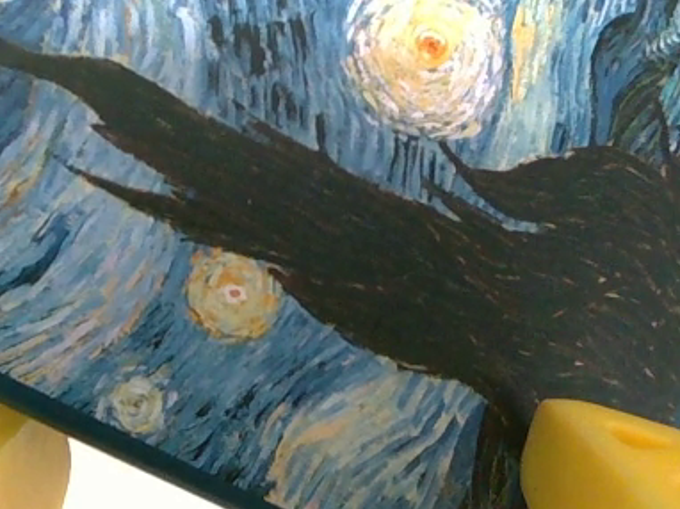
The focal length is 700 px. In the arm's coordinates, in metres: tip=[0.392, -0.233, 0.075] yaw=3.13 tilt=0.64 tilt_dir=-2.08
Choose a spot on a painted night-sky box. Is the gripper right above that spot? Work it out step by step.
Painted night-sky box: at (271, 68)
Spot straight below the gripper: (300, 435)
Error right in the picture ≈ -0.009 m
Error up in the picture ≈ 0.047 m
Picture right, in the arm's axes = (cos(yaw), sin(yaw)) = (cos(3.13), sin(3.13)) = (-1.000, 0.012)
Picture up, in the arm's axes = (-sin(yaw), cos(yaw)) = (-0.012, -1.000)
Move = error right × picture right + error up × picture up = -0.009 × (-1.000, 0.012) + 0.047 × (-0.012, -1.000) = (0.008, -0.047) m
Goal = tip + move = (0.392, -0.233) + (0.008, -0.047) = (0.400, -0.280) m
Distance to move = √(0.008² + (-0.047)²) = 0.048 m
Lined up (within 0.02 m)? 0.048 ≥ 0.02, so no
